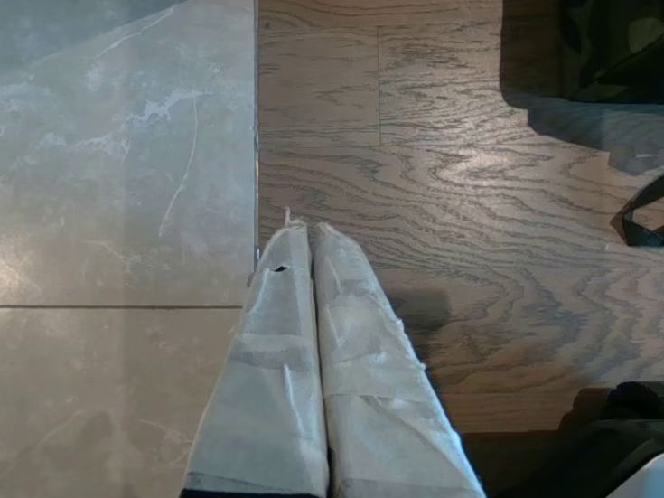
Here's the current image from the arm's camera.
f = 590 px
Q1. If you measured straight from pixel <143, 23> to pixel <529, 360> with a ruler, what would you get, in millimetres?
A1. Around 542 millimetres.

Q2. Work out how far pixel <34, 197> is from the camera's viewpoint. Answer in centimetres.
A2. Estimated at 59.5 centimetres.

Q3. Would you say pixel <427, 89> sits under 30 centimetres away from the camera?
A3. no

